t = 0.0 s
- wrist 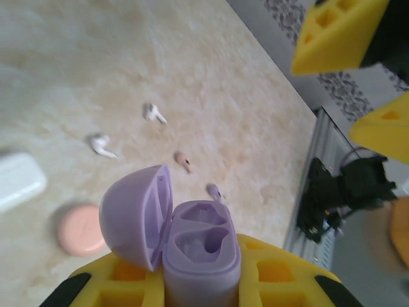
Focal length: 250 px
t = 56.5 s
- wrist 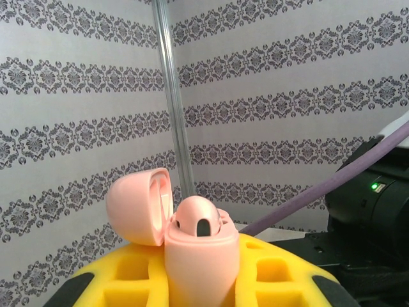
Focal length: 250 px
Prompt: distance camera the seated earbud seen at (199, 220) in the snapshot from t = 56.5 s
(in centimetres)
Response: The depth is 7 centimeters.

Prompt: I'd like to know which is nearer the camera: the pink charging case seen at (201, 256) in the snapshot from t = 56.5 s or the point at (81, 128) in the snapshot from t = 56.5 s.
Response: That would be the pink charging case seen at (201, 256) in the snapshot from t = 56.5 s.

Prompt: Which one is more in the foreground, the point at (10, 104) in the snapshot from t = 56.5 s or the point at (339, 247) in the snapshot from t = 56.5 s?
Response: That's the point at (339, 247) in the snapshot from t = 56.5 s.

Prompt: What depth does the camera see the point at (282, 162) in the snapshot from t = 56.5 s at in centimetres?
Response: Depth: 73 centimeters.

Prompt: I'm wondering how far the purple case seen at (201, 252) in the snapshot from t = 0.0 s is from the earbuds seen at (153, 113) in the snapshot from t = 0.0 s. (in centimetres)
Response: I'd say 29 centimeters.

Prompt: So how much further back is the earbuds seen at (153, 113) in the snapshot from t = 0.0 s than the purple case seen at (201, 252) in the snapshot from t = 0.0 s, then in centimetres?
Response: Just about 27 centimeters.

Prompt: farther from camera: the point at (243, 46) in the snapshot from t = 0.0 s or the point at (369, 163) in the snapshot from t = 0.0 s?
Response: That would be the point at (243, 46) in the snapshot from t = 0.0 s.

